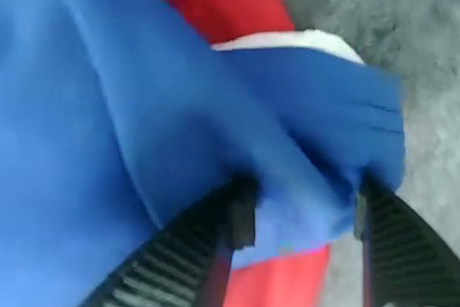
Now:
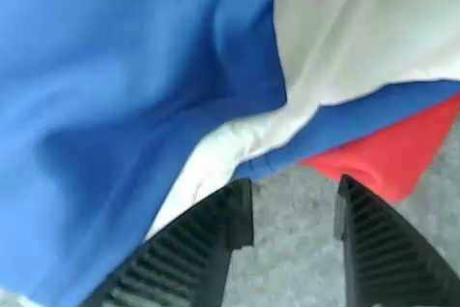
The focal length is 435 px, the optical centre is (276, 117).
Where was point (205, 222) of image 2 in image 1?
on the gripper
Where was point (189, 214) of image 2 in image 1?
on the gripper
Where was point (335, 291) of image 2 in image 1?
out of view
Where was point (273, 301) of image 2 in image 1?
out of view
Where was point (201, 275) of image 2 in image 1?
on the gripper
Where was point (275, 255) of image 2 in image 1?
out of view
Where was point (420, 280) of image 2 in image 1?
on the gripper
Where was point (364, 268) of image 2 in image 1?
on the gripper
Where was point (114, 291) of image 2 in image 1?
on the gripper
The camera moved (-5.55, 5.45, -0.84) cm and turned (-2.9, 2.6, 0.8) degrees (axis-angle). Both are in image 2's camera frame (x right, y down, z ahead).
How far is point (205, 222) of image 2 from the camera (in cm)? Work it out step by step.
Match in image 1: it moves with the camera, so can't triangulate
Estimated depth ≈ 10.9 cm
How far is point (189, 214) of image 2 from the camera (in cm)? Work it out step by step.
Match in image 1: it moves with the camera, so can't triangulate
Estimated depth ≈ 11.1 cm
